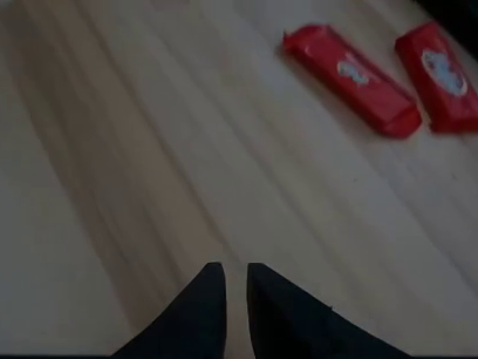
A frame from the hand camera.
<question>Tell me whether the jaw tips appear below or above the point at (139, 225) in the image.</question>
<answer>below</answer>
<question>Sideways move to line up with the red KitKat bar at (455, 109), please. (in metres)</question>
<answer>0.132 m to the right</answer>
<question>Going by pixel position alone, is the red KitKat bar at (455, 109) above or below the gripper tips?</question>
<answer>above</answer>
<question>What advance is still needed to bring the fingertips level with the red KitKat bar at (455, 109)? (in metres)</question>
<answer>0.126 m</answer>
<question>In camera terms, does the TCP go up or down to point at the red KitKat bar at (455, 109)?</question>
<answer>up</answer>
